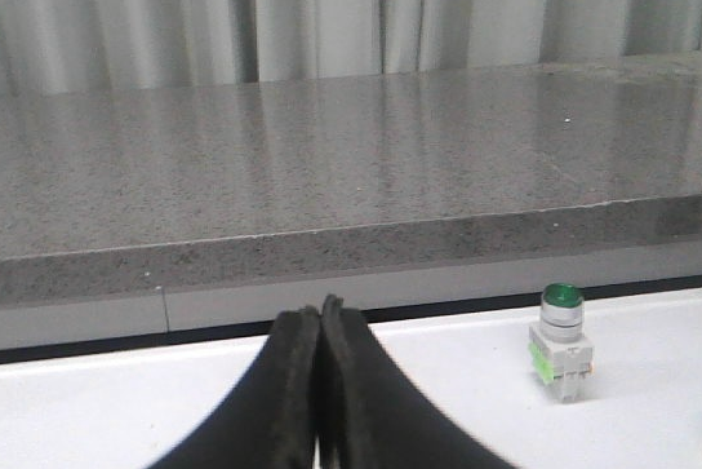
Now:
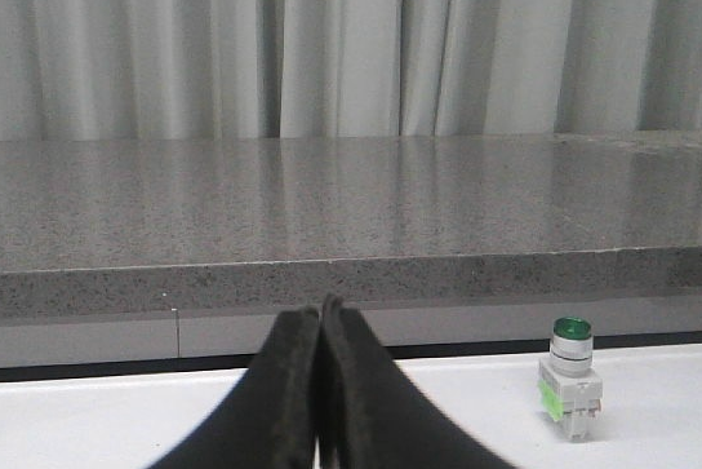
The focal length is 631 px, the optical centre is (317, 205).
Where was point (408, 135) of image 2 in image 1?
[390, 72]
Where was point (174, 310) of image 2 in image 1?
[159, 288]
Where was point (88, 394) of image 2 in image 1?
[78, 377]
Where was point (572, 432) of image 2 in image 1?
[563, 394]
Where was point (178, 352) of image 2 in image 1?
[167, 326]
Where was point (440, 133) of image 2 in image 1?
[423, 69]
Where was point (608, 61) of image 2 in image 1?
out of view
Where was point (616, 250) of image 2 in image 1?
[605, 203]
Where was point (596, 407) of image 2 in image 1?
[587, 370]
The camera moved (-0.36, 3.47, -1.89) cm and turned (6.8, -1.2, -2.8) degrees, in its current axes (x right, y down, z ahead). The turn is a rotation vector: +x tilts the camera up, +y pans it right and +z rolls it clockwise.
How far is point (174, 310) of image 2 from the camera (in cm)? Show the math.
Same point in image 1: (159, 288)
Lens distortion: small
With the camera's turn undone = (159, 288) rotated by (-6.8, 1.2, 2.8) degrees = (164, 357)
Parallax in y = 357 - 310 = 47 px
Pixels from centre = 357 - 205 = 152 px
Depth = (focal length * move down - pixels from centre * move ahead) / parallax = (631 * 3.47 - 152 * (-1.89)) / 47 = (2189.57 - (-287.28)) / 47 = 2476.85 / 47 = 52.7 cm
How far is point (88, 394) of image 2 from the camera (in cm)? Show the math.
Same point in image 1: (78, 377)
Lens distortion: small
With the camera's turn undone = (78, 377) rotated by (-6.8, 1.2, 2.8) degrees = (74, 447)
Parallax in y = 447 - 394 = 53 px
Pixels from centre = 447 - 205 = 242 px
Depth = (focal length * move down - pixels from centre * move ahead) / parallax = (631 * 3.47 - 242 * (-1.89)) / 53 = (2189.57 - (-457.38)) / 53 = 2646.95 / 53 = 49.9 cm
